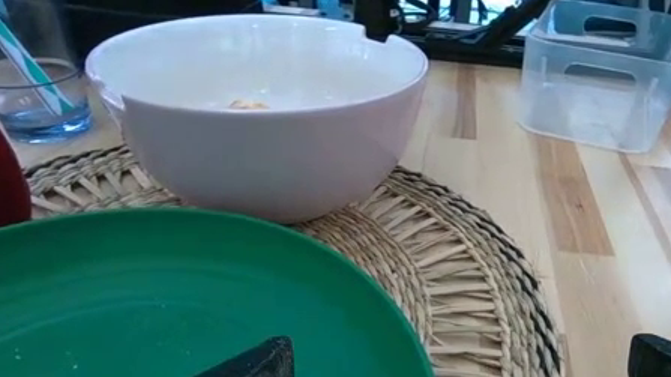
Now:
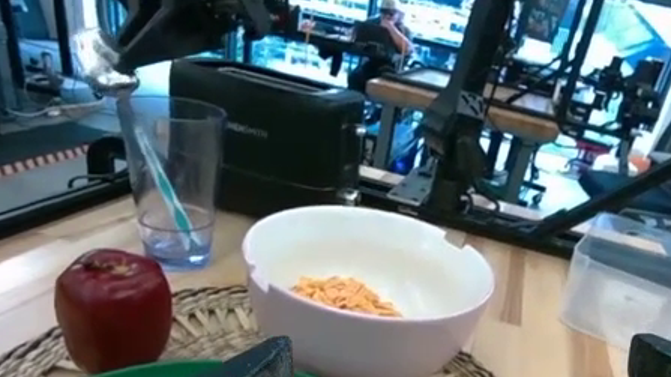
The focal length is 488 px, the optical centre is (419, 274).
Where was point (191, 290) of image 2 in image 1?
[69, 157]
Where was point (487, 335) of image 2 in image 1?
[437, 152]
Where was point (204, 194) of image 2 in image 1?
[51, 33]
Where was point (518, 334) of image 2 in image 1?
[474, 147]
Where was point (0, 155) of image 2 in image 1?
out of view
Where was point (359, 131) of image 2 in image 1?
out of view
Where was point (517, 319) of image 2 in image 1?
[471, 133]
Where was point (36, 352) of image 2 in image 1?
out of view
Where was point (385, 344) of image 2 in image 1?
[293, 149]
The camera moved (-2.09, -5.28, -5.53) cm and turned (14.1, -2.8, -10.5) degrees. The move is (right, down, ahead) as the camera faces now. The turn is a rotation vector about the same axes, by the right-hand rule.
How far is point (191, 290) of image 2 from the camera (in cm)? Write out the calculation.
Same point in image 1: (69, 157)
Lens distortion: small
Without the rotation = (69, 157) rotated by (-14.1, 2.8, 10.5) degrees = (132, 225)
Disparity in y = 225 - 290 = -65 px
Pixels from centre = 225 - 274 = -49 px
Depth = (focal length * move down - pixels from centre * move ahead) / disparity = (488 * (-5.28) - (-49) * (-5.53)) / (-65) = (-2576.64 - 270.97) / (-65) = -2847.61 / (-65) = 43.8 cm
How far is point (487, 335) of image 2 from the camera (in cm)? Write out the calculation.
Same point in image 1: (437, 152)
Lens distortion: small
Without the rotation = (437, 152) rotated by (-14.1, 2.8, 10.5) degrees = (471, 281)
Disparity in y = 281 - 335 = -54 px
Pixels from centre = 281 - 274 = 7 px
Depth = (focal length * move down - pixels from centre * move ahead) / disparity = (488 * (-5.28) - 7 * (-5.53)) / (-54) = (-2576.64 - (-38.71)) / (-54) = -2537.93 / (-54) = 47.0 cm
